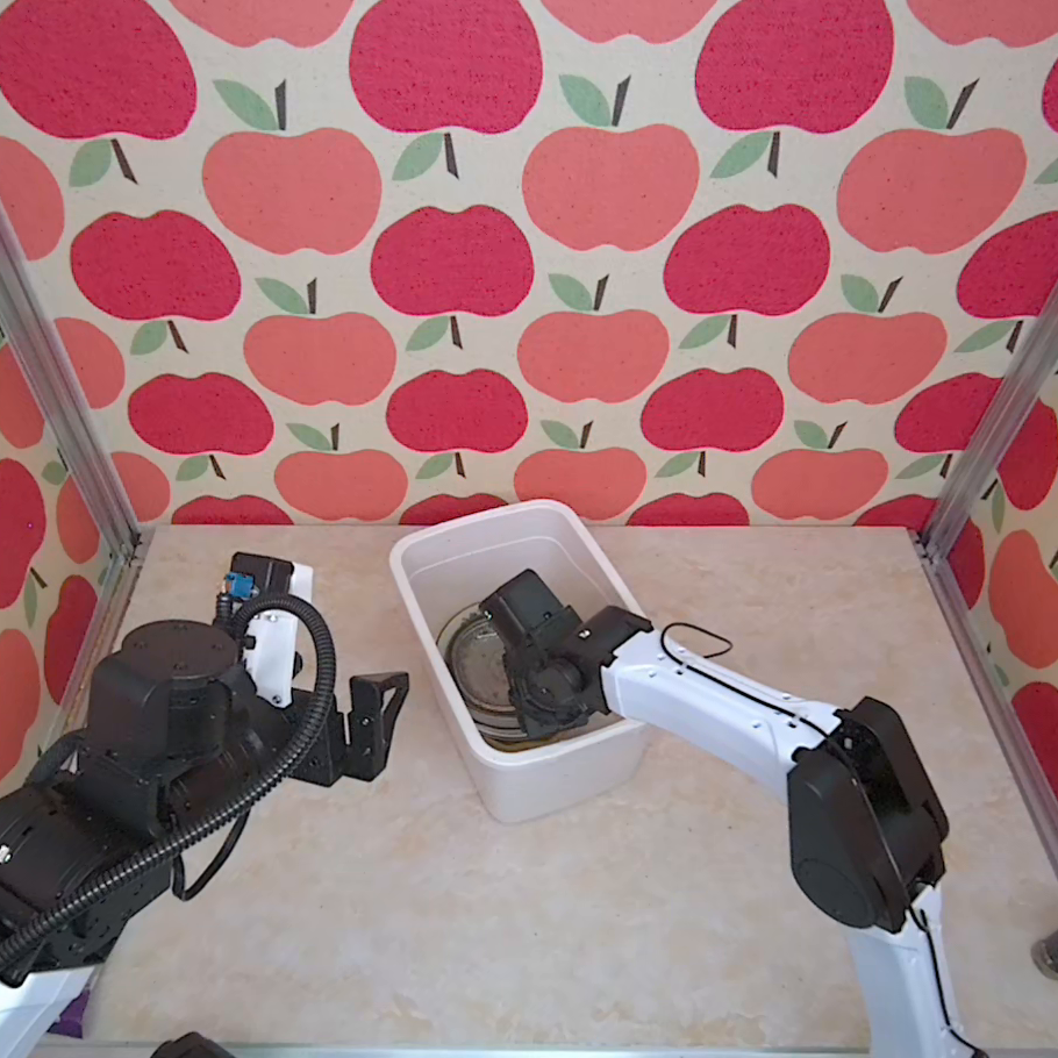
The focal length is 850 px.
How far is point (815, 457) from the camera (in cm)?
117.7
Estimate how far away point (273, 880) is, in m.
0.914
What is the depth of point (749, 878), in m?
0.923
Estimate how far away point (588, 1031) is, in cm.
81.9
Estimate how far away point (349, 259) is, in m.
0.964
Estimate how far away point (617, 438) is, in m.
1.158
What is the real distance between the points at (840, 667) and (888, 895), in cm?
60.1
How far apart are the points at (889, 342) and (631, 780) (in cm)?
61.9
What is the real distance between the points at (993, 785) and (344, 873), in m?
0.746
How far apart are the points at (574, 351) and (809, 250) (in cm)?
28.4
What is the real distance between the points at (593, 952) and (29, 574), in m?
0.791
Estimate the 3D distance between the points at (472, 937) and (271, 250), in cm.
77.9
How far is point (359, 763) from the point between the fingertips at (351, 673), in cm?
9.9
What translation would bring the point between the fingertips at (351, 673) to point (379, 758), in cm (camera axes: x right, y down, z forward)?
3.1, 4.9, -8.5
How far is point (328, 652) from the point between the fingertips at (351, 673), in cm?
19.7
